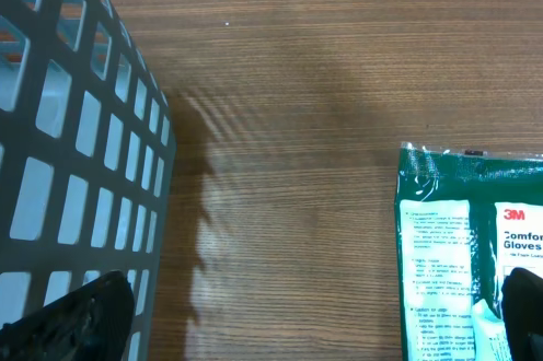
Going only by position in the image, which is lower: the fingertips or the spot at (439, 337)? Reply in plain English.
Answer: In the image, the spot at (439, 337) appears lower than the fingertips.
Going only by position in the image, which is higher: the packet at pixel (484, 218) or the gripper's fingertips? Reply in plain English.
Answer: The packet at pixel (484, 218) is higher in the image.
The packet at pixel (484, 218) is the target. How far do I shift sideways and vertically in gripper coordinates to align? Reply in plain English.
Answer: The sideways and vertical offset from the gripper's axis to the packet at pixel (484, 218) is 12.5 cm to the right and 8.1 cm down.
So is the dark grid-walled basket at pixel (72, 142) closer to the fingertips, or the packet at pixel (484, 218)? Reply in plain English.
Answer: The hand is nearer to either the dark grid-walled basket at pixel (72, 142) or the packet at pixel (484, 218), and that one is the dark grid-walled basket.
